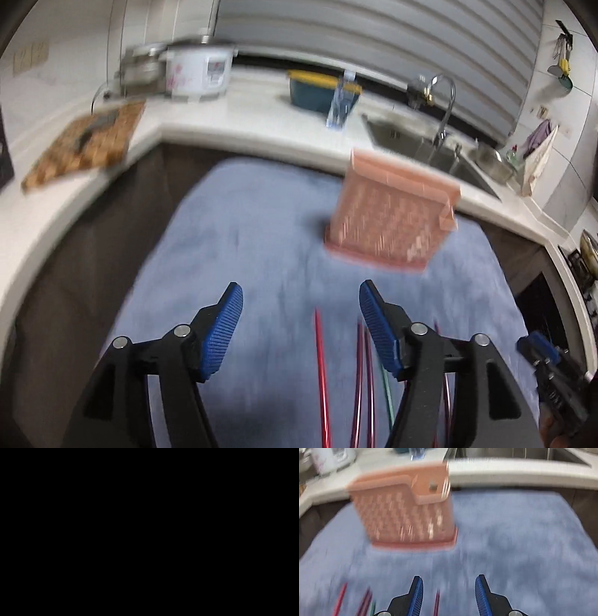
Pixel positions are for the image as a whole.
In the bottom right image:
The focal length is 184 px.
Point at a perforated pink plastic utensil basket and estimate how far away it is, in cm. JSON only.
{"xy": [406, 512], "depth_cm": 29.9}
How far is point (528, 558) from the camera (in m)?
0.28
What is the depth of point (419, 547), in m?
0.34
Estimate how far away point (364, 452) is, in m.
1.01
